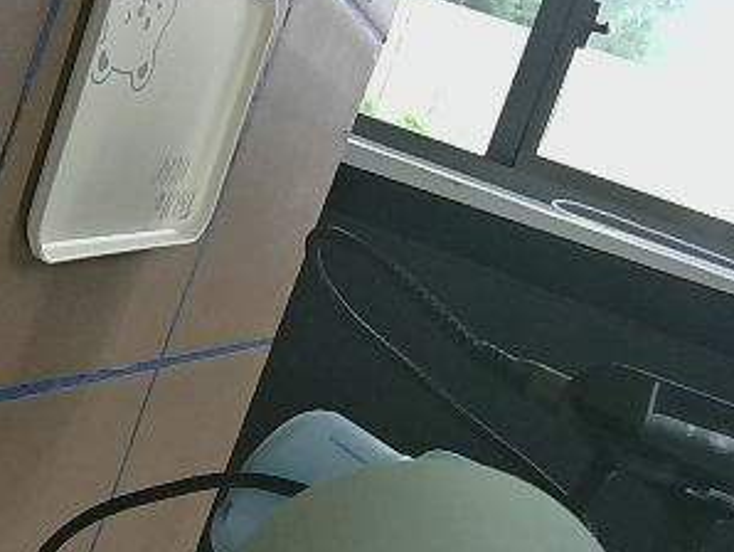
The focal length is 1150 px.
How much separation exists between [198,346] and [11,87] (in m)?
0.546

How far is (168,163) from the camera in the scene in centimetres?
88.3

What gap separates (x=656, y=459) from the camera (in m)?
0.348

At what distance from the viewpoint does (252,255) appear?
1.205 metres

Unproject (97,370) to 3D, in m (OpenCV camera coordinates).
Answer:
(-0.214, 0.075, 0.903)

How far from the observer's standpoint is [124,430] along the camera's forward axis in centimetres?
101.2

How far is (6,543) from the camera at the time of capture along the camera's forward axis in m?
0.854

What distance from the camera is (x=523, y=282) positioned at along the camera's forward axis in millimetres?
2180

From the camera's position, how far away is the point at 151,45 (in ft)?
2.541

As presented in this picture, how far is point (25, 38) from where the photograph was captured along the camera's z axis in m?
0.619

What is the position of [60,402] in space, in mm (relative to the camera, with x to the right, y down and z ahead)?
(-230, 95, 854)

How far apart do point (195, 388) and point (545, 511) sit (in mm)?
971

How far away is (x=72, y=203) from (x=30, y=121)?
9.9cm

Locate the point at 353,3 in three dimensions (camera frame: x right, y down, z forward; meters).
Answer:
(-0.015, -0.290, 1.214)

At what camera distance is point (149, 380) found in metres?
1.031
